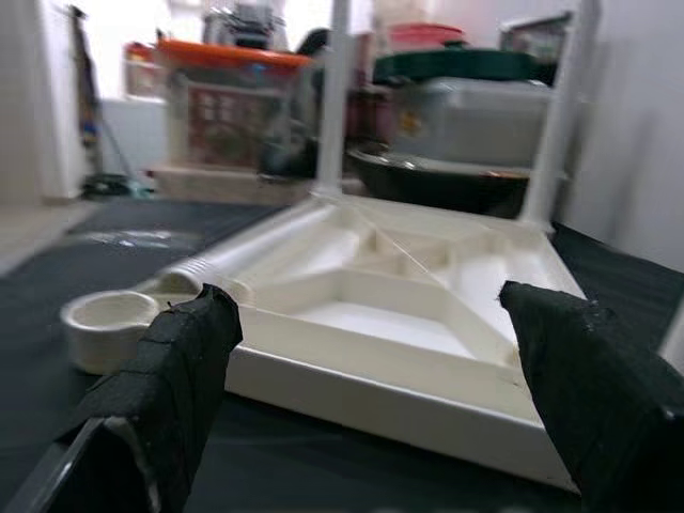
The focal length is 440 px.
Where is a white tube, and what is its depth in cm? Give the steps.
Position in the image: (540, 198)
Edges: (548, 110), (575, 116)
Apparent size = √((575 − 548)² + (116 − 110)²) = 28 px
Actual size ≈ 3.7 cm
Depth = focal length × actual size ÷ apparent size = 440 × 3.7 ÷ 28 = 58.1 cm
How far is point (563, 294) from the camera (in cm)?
9.1
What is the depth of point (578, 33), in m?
0.573
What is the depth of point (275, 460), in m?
0.223
